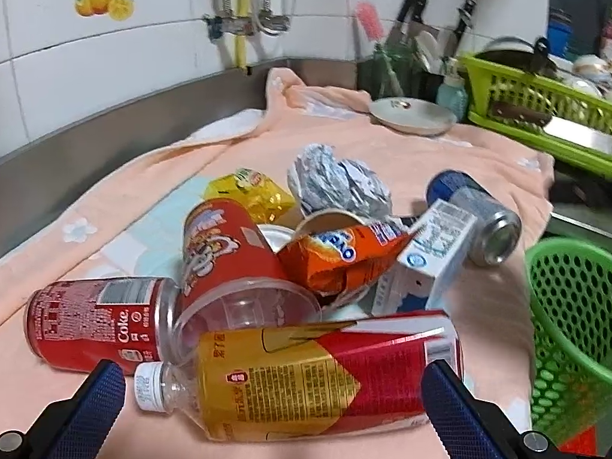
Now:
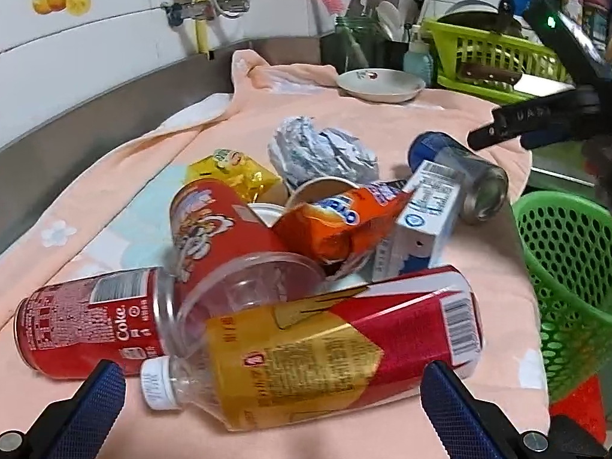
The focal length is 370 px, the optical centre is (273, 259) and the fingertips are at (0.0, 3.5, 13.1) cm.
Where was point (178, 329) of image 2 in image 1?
[174, 338]
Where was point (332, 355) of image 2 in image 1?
[311, 382]
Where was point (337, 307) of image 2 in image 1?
[323, 338]
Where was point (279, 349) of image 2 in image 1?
[262, 370]
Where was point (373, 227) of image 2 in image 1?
[370, 264]
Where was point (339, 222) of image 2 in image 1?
[335, 257]
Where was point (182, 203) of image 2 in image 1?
[195, 219]
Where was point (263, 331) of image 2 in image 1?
[250, 352]
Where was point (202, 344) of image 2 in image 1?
[193, 355]
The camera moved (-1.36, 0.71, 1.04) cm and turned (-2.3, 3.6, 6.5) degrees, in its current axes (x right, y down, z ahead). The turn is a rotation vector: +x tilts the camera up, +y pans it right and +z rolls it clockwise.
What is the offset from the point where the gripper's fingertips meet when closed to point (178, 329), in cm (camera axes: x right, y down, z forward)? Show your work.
Same point in image 1: (174, 338)
Lens distortion: small
With the camera's turn undone = (174, 338) rotated by (2.3, -3.6, -6.5) degrees = (159, 336)
Parallax in x = 159 - 178 = -19 px
Pixels from centre = 159 - 273 = -114 px
Depth = (focal length * move right - pixels from centre * move ahead) / parallax = (370 * (-1.36) - (-114) * 1.04) / (-19) = (-503.2 - (-118.56)) / (-19) = -384.64 / (-19) = 20.2 cm
Right of the camera ~ -5.4 cm
Down from the camera ~ 4.0 cm
From the fingertips = (right, down, depth) - fingertips = (-5.4, 4.0, 20.2) - (0.0, 3.5, 13.1) = (-5.4, 0.5, 7.1) cm
Is that point where the fingertips would close? no
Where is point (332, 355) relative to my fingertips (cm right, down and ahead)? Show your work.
Same point in image 1: (311, 382)
Lens distortion: small
With the camera's turn undone = (311, 382) rotated by (2.3, -3.6, -6.5) degrees = (300, 361)
Parallax in x = 300 - 332 = -32 px
Pixels from centre = 300 - 273 = 27 px
Depth = (focal length * move right - pixels from centre * move ahead) / parallax = (370 * (-1.36) - 27 * 1.04) / (-32) = (-503.2 - 28.08) / (-32) = -531.28 / (-32) = 16.6 cm
Right of the camera ~ 2.8 cm
Down from the camera ~ 4.4 cm
From the fingertips = (right, down, depth) - fingertips = (2.8, 4.4, 16.6) - (0.0, 3.5, 13.1) = (2.8, 0.9, 3.5) cm
Is that point where the fingertips would close? no
